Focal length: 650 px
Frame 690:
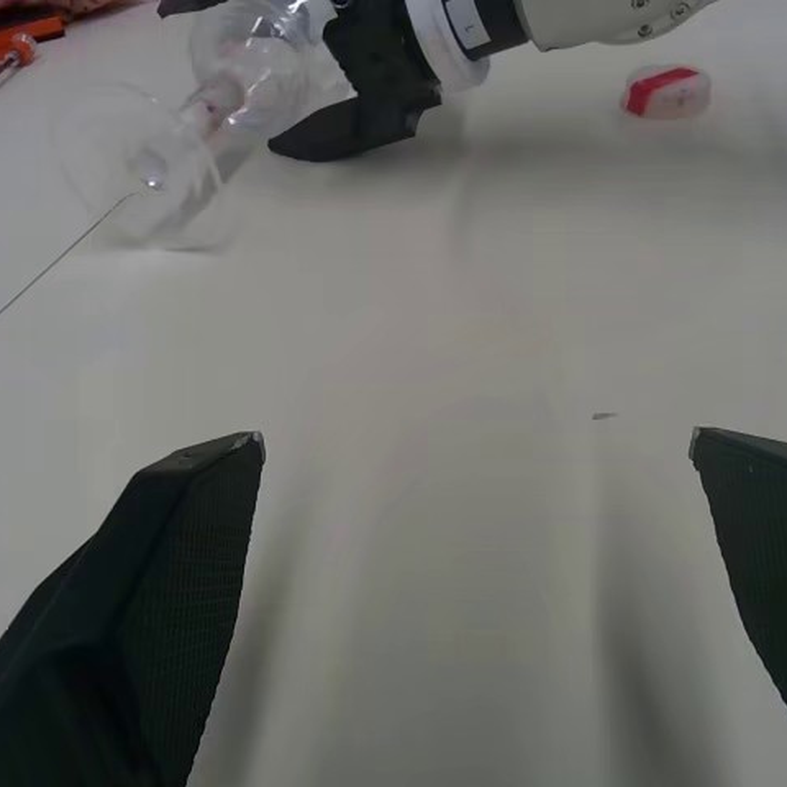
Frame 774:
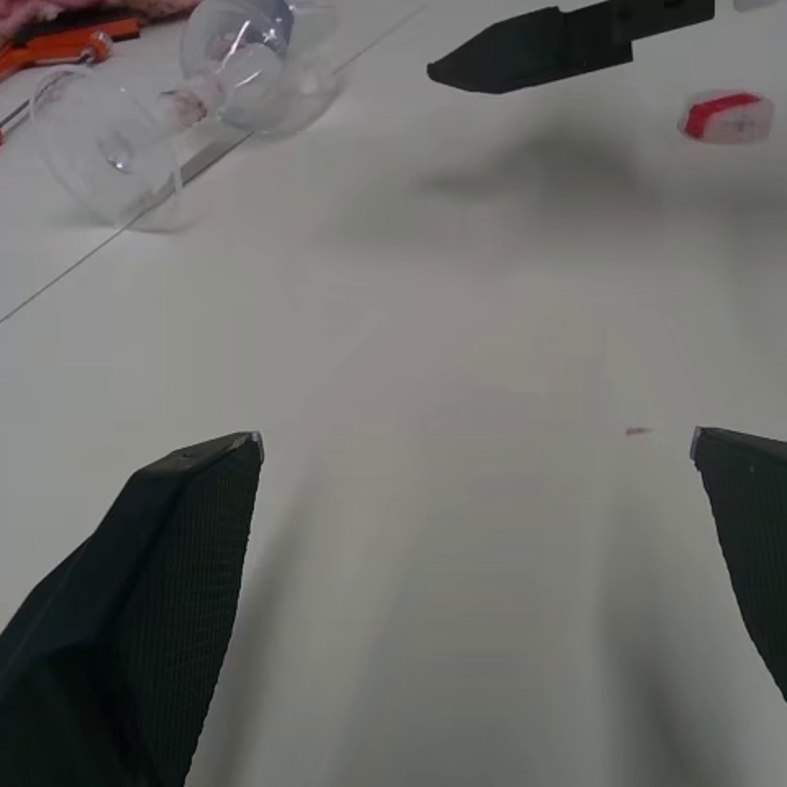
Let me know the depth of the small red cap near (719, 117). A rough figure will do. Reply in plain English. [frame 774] About 30 cm.
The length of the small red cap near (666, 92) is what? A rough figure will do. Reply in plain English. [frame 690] It's 4 cm long.
